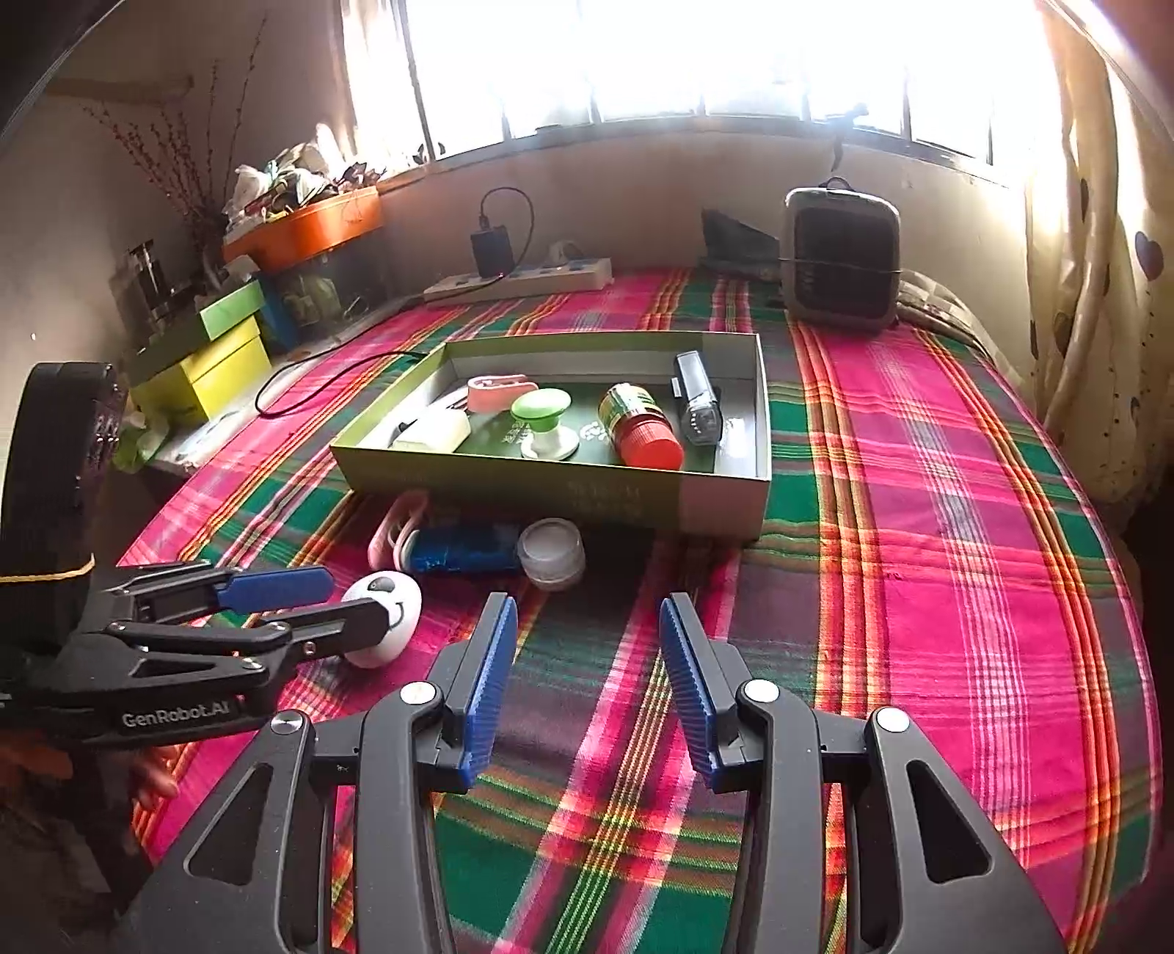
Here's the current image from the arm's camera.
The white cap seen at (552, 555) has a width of 26 mm.
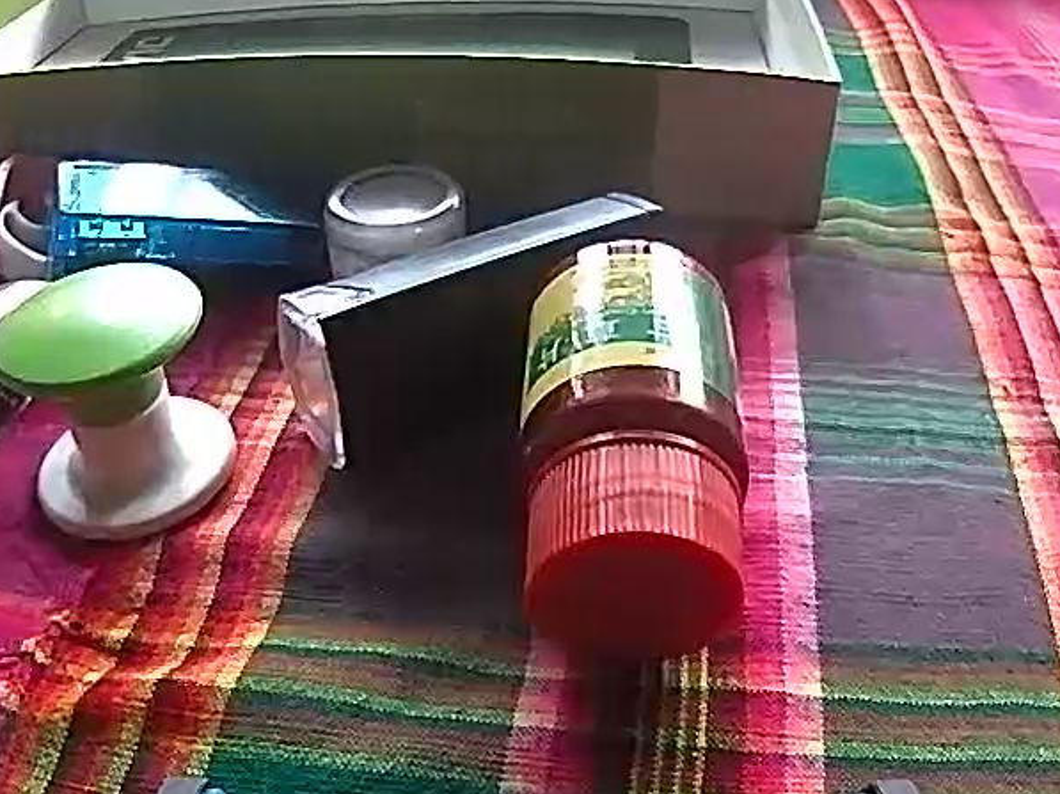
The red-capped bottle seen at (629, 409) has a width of 28 mm.
